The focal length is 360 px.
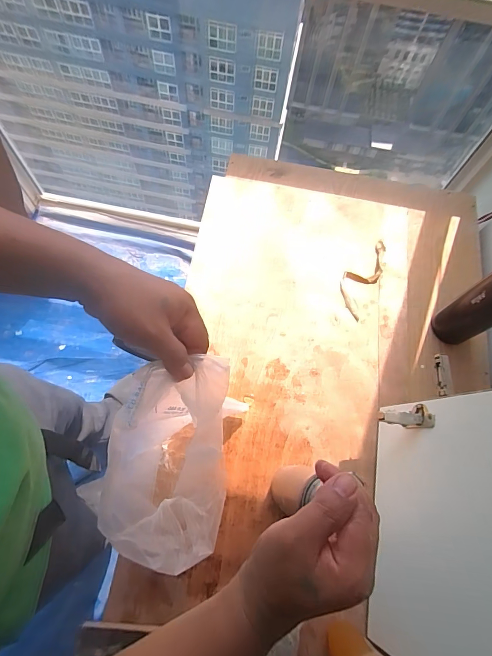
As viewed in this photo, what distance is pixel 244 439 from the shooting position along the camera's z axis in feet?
2.060

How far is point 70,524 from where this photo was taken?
52.6cm

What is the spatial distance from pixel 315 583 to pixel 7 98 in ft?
3.601

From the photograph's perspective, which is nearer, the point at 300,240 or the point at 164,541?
the point at 164,541

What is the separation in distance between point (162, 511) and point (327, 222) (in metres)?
0.652

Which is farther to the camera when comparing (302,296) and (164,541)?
(302,296)

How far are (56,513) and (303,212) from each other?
0.716 m

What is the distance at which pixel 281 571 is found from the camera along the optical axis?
0.238m

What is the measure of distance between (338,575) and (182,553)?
0.913 ft

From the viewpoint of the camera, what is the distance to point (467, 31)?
28.08 inches

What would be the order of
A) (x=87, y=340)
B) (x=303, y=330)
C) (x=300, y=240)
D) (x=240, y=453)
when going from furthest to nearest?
(x=87, y=340) > (x=300, y=240) > (x=303, y=330) > (x=240, y=453)

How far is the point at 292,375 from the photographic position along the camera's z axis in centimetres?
67.5

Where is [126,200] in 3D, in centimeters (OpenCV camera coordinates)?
(-47.2, -50.4, 142.4)

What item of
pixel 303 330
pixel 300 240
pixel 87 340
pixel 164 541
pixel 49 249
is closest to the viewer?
pixel 49 249

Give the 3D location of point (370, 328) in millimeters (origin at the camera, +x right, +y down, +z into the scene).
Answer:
(250, 0, 722)

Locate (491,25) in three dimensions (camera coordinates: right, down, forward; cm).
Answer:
(46.9, -57.9, 68.9)

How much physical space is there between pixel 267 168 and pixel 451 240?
45.5 cm

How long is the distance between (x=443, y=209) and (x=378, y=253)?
23.2cm

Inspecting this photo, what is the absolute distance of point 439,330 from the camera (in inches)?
28.59

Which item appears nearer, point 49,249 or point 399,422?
point 49,249

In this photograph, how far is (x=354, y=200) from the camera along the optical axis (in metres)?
0.839

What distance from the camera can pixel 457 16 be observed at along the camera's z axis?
689 mm

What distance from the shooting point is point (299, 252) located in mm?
779
